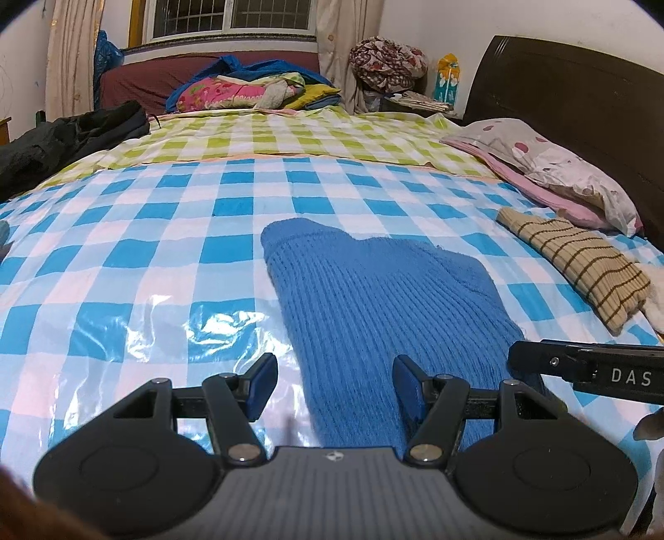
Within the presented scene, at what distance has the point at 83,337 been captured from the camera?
193mm

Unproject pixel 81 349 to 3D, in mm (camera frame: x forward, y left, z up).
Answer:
(186, 205, -51)

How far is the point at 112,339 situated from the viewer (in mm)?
202

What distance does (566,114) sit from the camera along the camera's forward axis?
2.677 ft

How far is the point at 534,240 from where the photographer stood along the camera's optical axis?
1.360 feet

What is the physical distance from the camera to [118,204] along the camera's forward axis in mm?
377

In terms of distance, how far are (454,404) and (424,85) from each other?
2.455m

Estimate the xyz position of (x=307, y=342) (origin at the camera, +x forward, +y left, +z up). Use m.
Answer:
(0.192, 0.016, -0.034)

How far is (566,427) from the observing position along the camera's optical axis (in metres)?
0.056

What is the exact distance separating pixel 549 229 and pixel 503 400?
504 mm

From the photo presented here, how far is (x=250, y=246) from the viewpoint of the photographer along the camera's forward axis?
0.326 m

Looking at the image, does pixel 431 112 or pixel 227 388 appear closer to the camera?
pixel 227 388

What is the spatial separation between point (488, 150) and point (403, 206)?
59.9 cm

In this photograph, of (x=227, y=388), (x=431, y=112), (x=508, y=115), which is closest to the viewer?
(x=227, y=388)

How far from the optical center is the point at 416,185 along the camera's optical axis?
58.2 cm

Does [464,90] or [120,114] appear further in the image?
[464,90]

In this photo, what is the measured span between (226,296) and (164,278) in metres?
0.071

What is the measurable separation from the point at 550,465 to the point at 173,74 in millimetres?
2345

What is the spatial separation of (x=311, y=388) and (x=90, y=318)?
0.668ft

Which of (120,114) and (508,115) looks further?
(508,115)

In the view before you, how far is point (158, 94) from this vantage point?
1549 mm

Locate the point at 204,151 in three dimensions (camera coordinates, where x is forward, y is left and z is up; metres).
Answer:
(0.593, 0.285, 0.299)

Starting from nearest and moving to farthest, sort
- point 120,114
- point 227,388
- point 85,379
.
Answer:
1. point 227,388
2. point 85,379
3. point 120,114
